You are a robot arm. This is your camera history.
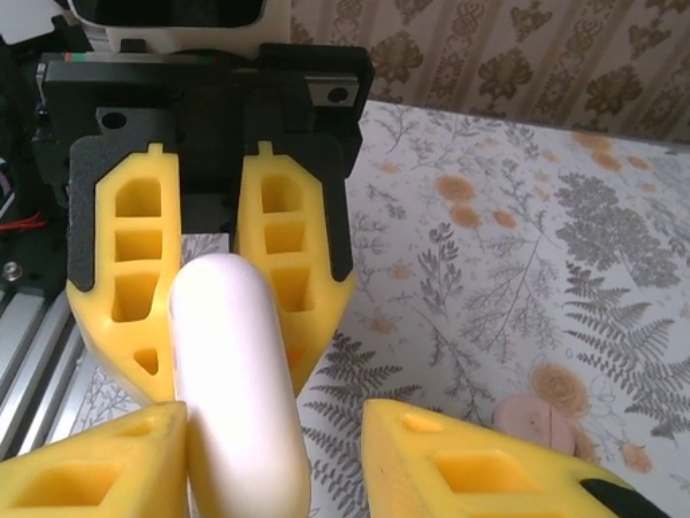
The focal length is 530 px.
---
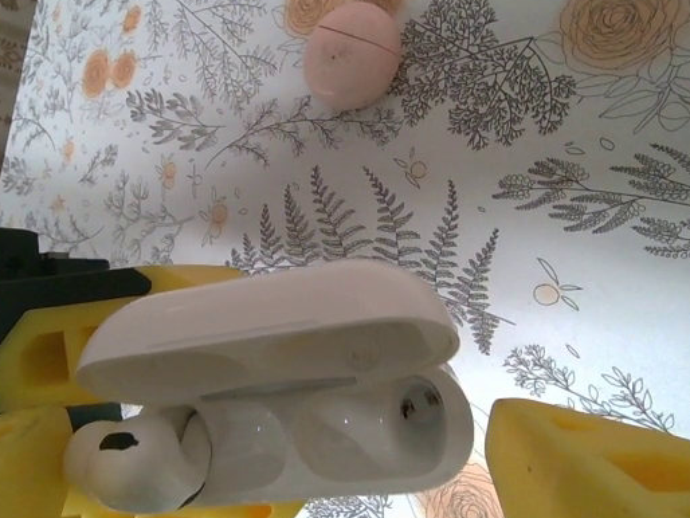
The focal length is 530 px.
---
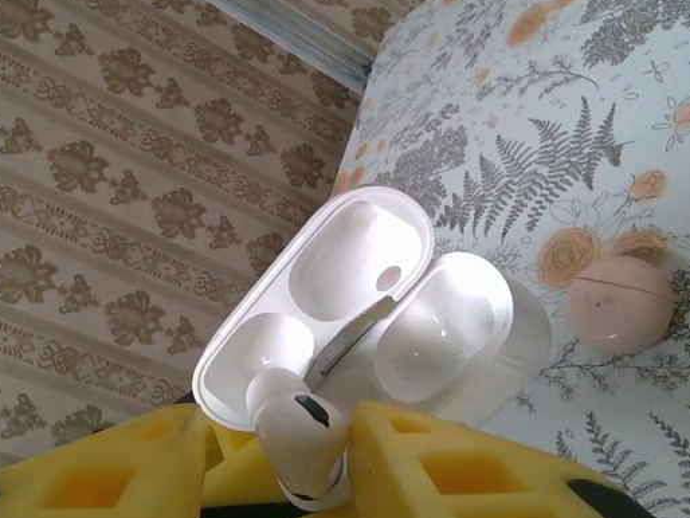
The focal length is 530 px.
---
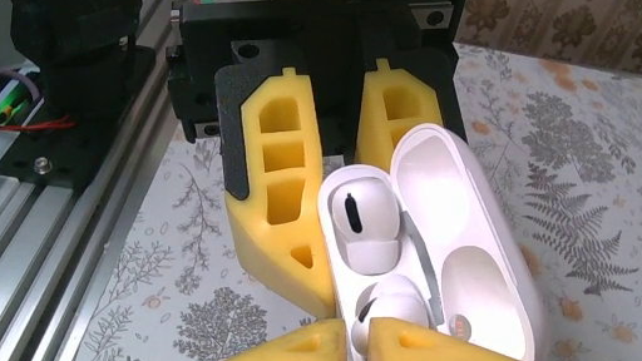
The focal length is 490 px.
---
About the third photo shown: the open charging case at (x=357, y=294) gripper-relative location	right 0.015 m, up 0.019 m, forward 0.014 m
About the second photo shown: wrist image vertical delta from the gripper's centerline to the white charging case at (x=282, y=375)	up 0.017 m
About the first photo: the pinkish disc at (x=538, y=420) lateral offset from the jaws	right 0.167 m
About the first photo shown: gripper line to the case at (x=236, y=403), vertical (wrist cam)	up 0.007 m
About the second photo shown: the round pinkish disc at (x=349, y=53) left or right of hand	right
